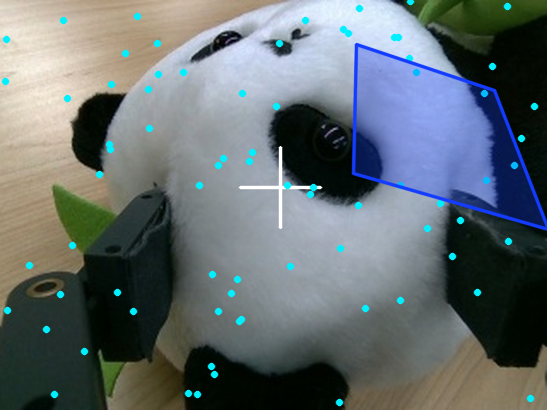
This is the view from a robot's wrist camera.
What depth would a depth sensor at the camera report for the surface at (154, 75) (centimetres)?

11

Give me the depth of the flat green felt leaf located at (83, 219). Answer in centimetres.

14

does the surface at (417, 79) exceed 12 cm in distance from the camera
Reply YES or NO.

NO.

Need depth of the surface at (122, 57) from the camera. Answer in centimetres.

24

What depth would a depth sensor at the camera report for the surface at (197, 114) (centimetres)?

9

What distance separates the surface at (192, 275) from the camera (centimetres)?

9

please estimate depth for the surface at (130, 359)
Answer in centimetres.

7

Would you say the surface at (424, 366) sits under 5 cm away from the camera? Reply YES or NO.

NO.

